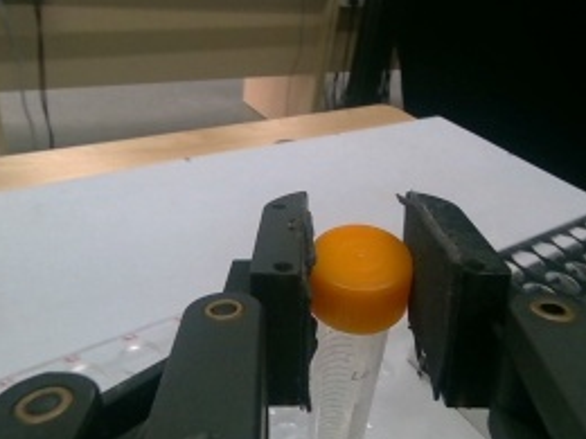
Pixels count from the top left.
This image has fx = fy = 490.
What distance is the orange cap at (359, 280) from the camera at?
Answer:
~4 in
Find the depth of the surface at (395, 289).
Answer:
~4 in
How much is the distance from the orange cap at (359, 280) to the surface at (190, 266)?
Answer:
~11 in
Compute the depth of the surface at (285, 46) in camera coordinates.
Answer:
~70 in
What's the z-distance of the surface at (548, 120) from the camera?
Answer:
~47 in
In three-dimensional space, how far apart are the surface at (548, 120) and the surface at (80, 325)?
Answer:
~48 in
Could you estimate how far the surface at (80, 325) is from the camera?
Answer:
~12 in
